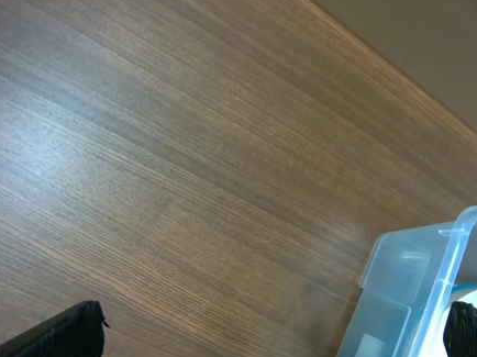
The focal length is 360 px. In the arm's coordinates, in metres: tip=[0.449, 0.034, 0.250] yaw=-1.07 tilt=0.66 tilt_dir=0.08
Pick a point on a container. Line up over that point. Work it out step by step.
Container: pixel (475, 252)
Spot straight below the gripper: (191, 263)
Gap right in the image ≈ 0.257 m
Gap up in the image ≈ 0.013 m
Image right, in the arm's axes = (cos(yaw), sin(yaw)) = (cos(-1.07), sin(-1.07)) = (0.480, -0.877)
Image up, in the arm's axes = (-sin(yaw), cos(yaw)) = (0.877, 0.480)
Move = gap right · image right + gap up · image up = 0.257 · (0.480, -0.877) + 0.013 · (0.877, 0.480) = (0.135, -0.219) m
Goal = tip + move = (0.449, 0.034) + (0.135, -0.219) = (0.584, -0.185) m
Length of the move = √(0.135² + (-0.219)²) = 0.257 m
Already lined up (within 0.02 m)? 0.257 ≥ 0.02, so no
